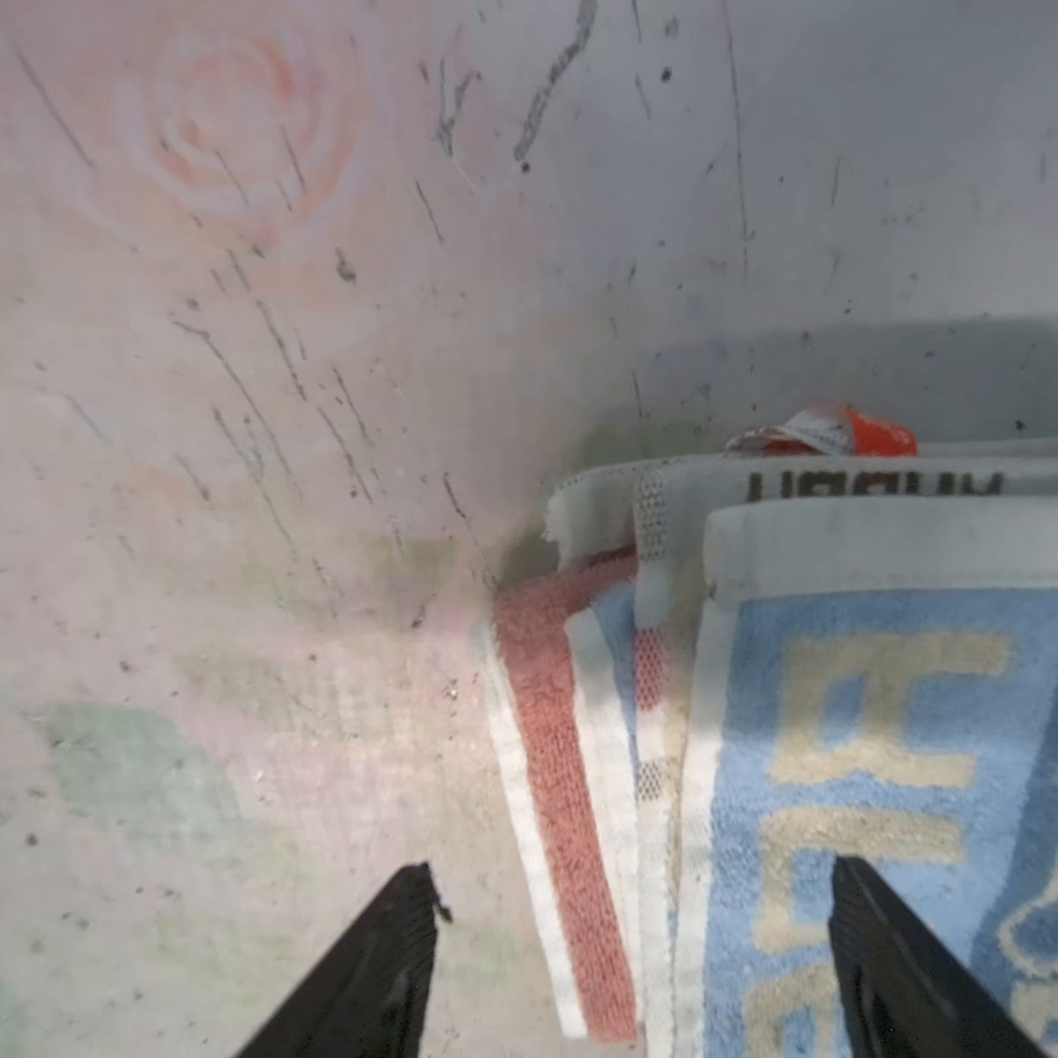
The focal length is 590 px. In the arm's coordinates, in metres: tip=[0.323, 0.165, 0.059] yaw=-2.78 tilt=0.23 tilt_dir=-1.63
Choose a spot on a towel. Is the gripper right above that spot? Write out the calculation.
Towel: at (953, 651)
Where the gripper would land: (611, 802)
Gap right in the picture ≈ 0.061 m
Gap up in the picture ≈ 0.029 m
Picture right, in the arm's axes = (cos(yaw), sin(yaw)) = (cos(-2.78), sin(-2.78)) = (-0.935, -0.354)
Picture up, in the arm's axes = (-sin(yaw), cos(yaw)) = (0.354, -0.935)
Move = gap right · picture right + gap up · picture up = 0.061 · (-0.935, -0.354) + 0.029 · (0.354, -0.935) = (-0.047, -0.049) m
Target = tip + move = (0.323, 0.165) + (-0.047, -0.049) = (0.276, 0.116) m
Length of the move = √((-0.047)² + (-0.049)²) = 0.068 m
Lined up (within 0.02 m)? 0.068 ≥ 0.02, so no
